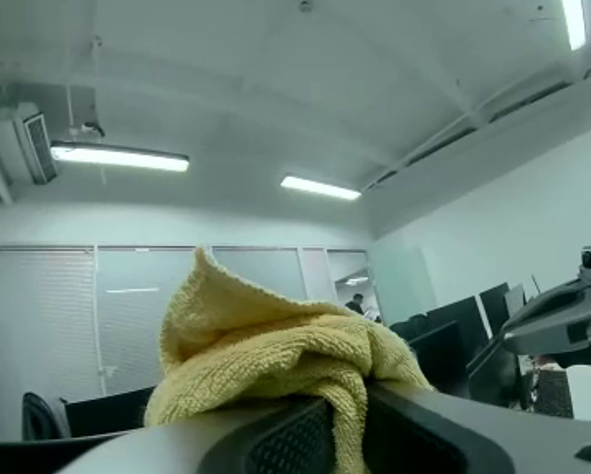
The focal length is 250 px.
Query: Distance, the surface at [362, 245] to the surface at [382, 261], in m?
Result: about 0.454 m
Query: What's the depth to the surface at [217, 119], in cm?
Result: about 274.1 cm
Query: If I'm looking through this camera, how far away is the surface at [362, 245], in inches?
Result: about 166.5 in
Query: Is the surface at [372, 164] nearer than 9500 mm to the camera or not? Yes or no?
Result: yes
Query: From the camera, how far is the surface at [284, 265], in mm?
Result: about 3242 mm
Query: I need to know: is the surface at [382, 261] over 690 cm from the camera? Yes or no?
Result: no
